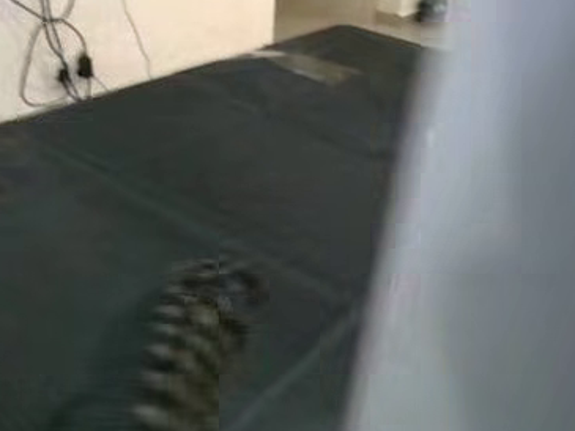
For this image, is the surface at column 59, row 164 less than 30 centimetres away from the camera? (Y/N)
N
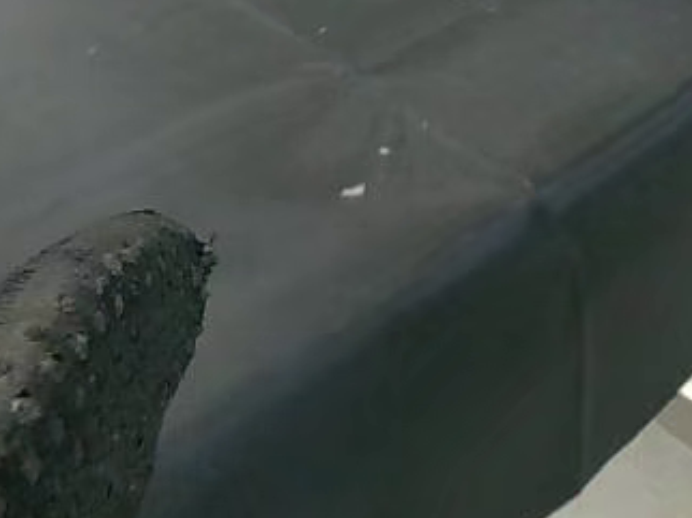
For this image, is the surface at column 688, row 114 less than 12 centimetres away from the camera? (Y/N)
N
